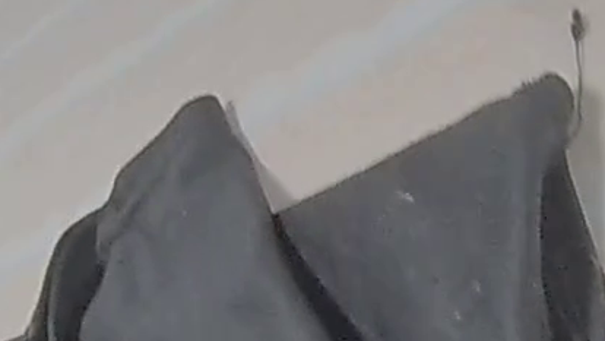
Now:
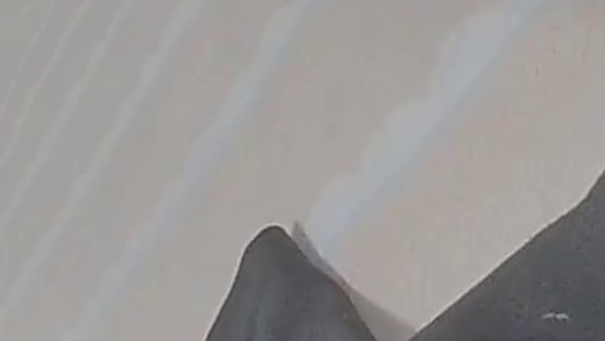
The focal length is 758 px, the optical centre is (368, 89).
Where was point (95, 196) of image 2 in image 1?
[53, 35]
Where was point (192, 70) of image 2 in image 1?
out of view
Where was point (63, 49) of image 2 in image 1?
out of view
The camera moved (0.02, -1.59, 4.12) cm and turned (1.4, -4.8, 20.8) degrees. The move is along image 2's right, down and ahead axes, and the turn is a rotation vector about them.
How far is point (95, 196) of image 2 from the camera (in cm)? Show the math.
In image 1: (53, 35)
Lens distortion: too large to triangulate
Depth: about 36.1 cm
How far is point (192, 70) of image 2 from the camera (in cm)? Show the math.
In image 1: out of view, so can't triangulate
Depth: about 30.7 cm
